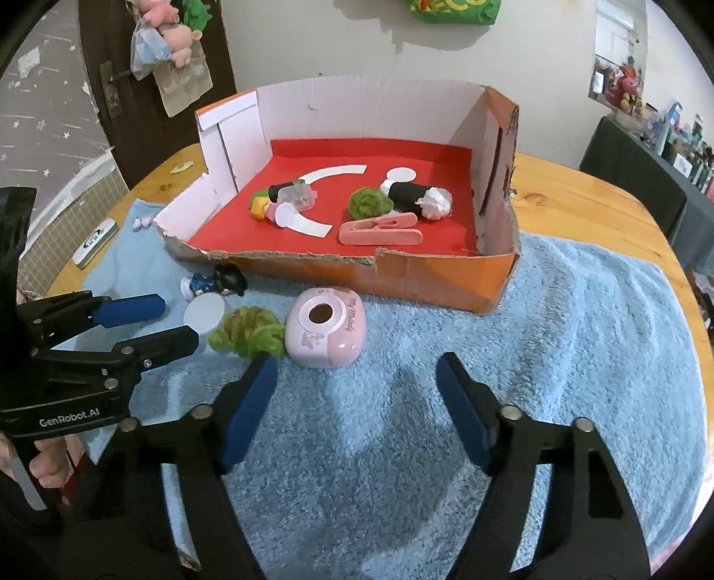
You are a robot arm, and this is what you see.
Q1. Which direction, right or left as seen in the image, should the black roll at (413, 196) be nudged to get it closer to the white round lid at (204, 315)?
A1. left

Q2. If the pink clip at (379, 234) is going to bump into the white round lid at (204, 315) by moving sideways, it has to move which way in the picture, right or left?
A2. left

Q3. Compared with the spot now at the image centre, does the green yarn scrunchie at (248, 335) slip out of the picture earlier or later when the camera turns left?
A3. later

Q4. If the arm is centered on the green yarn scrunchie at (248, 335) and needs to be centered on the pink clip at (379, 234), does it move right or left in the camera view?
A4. right

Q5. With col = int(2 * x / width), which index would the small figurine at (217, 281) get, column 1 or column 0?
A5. column 0

